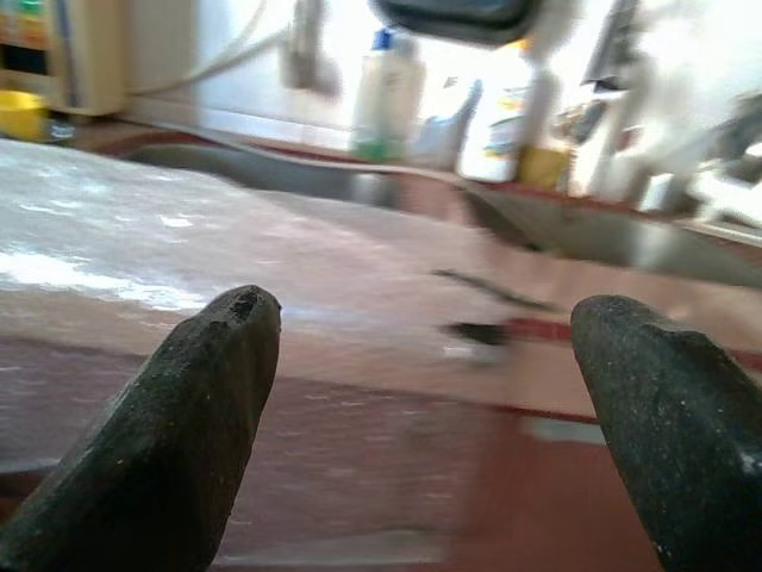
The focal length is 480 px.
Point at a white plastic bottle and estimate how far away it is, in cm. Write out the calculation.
Location: (493, 142)
Edge pixels: (484, 180), (513, 43)
Size in the image = √((513 − 484)² + (180 − 43)²) = 140 px
True size ≈ 21.3 cm
Distance = focal length × true size / size in the image = 480 × 21.3 / 140 = 73.0 cm
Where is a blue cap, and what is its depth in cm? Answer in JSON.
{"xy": [382, 41], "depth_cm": 74.0}
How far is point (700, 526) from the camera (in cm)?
6.3
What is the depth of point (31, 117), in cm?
50.1
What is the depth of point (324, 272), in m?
0.350
